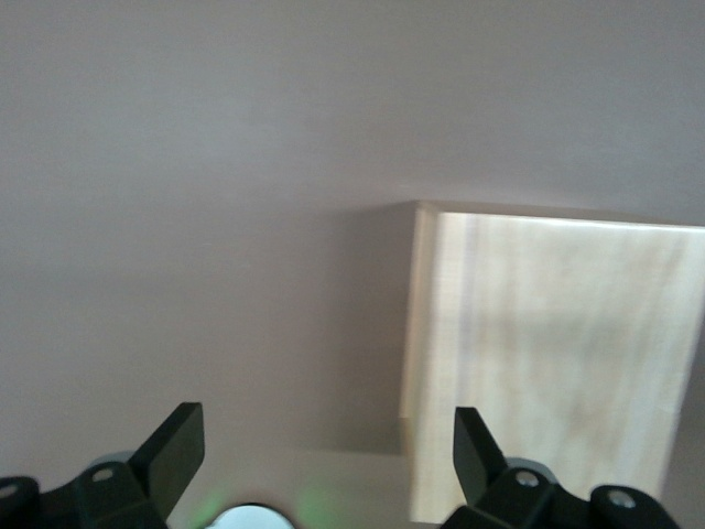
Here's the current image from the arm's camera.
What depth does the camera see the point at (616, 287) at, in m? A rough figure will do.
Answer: 0.41
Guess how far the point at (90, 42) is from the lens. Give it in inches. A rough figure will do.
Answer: 23
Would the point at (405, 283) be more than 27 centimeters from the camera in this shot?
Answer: Yes
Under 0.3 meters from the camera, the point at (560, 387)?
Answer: No
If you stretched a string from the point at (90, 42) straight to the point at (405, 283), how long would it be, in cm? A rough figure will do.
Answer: 55
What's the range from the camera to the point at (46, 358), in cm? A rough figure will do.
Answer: 68
